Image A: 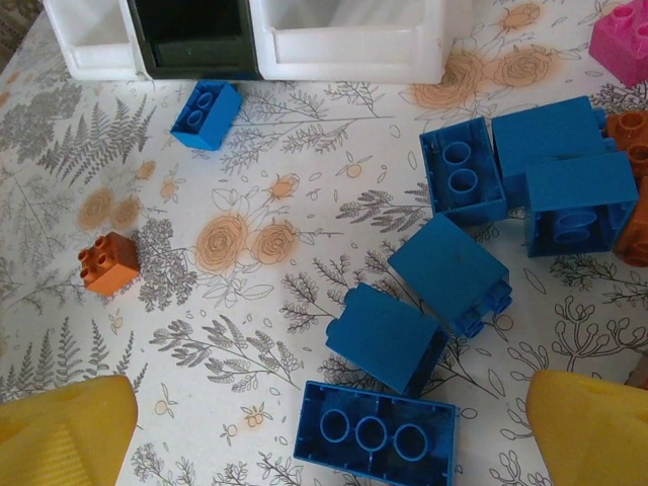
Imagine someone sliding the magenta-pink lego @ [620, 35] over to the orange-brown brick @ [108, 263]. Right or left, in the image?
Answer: left
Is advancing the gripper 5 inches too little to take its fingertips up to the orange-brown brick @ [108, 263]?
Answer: Yes.
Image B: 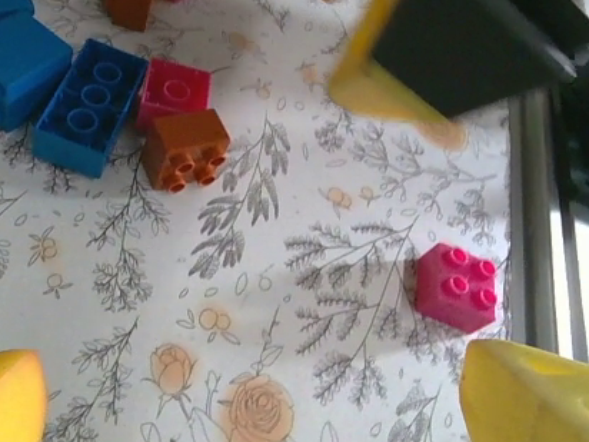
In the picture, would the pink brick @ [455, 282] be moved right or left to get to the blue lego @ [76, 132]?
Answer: left
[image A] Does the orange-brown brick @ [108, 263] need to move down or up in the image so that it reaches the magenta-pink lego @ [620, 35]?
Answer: up
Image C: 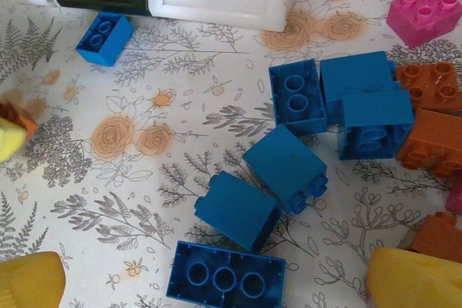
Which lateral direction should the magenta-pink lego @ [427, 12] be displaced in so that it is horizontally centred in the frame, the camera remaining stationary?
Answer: left
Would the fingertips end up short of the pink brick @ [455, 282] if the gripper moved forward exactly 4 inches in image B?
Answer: Yes.
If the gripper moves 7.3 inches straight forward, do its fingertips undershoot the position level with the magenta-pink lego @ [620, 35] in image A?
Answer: No.
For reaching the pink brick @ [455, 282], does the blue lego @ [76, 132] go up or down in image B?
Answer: down
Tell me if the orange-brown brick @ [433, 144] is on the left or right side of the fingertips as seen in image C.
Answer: right
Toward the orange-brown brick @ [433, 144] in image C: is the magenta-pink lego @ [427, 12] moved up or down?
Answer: down
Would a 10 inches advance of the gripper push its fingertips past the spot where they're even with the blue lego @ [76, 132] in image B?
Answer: Yes.
